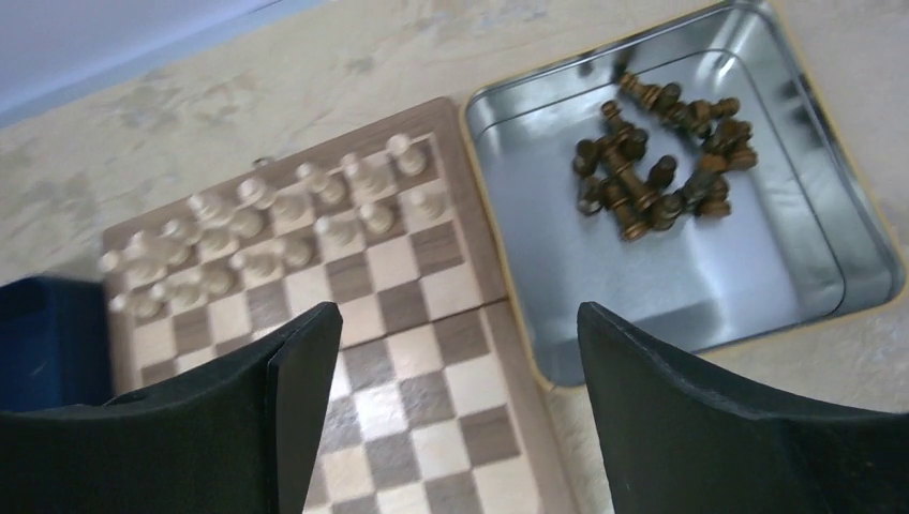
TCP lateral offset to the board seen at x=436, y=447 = 0.6 in to the left.
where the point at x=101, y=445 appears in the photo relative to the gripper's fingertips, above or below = Below.
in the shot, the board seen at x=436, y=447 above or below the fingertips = Below.
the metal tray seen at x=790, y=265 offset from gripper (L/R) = 7.7 in to the right.
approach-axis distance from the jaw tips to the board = 0.2 in.
